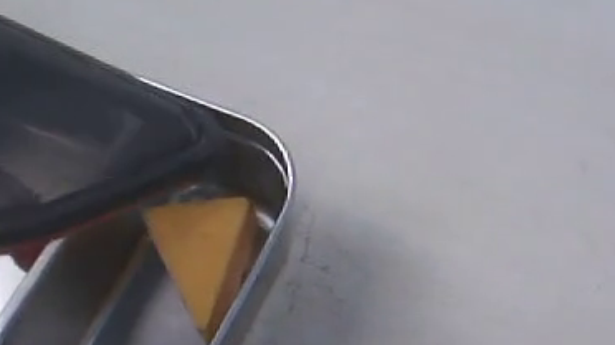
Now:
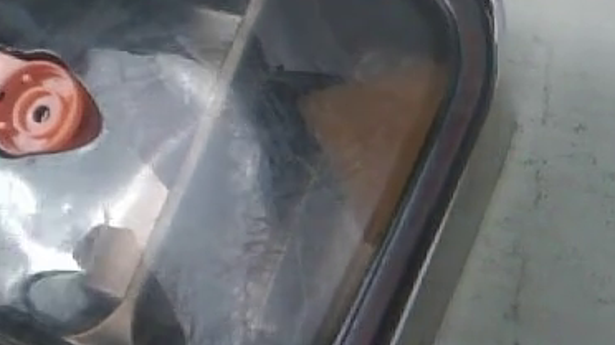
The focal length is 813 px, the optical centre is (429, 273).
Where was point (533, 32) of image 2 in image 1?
[304, 202]
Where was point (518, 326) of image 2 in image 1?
out of view
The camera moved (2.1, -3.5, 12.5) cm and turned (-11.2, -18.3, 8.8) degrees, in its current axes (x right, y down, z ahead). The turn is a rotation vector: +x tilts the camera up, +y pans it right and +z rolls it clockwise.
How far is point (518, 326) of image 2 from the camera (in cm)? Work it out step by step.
In image 1: out of view, so can't triangulate
Depth ≈ 25.2 cm
